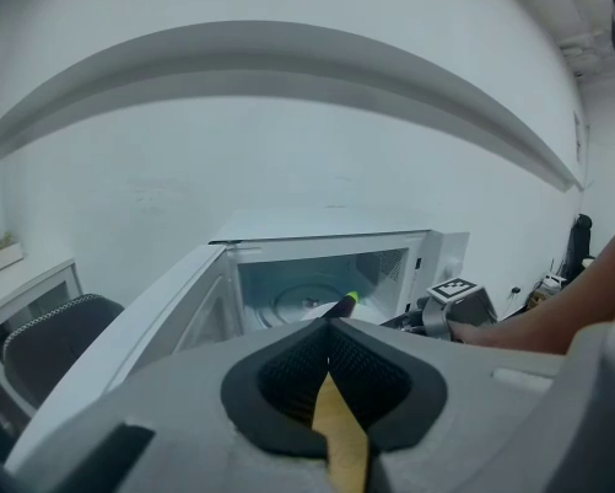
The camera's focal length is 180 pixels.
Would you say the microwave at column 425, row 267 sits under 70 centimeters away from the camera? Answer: yes
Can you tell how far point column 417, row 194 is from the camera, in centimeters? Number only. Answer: 66.0
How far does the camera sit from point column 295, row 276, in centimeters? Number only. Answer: 52.4
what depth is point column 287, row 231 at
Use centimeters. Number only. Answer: 26.2
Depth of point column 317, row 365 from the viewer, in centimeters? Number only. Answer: 9.6
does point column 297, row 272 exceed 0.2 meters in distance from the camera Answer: yes
